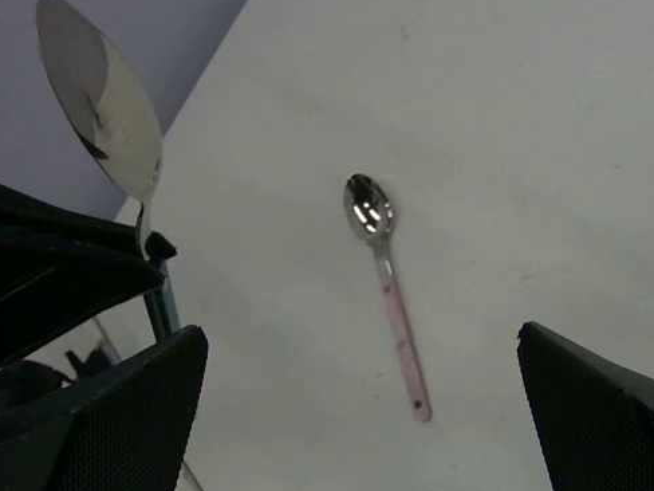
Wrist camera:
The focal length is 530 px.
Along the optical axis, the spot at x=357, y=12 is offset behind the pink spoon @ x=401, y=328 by 167 millimetres.
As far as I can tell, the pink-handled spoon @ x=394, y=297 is 420 millimetres from the camera.
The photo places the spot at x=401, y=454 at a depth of 374 millimetres.
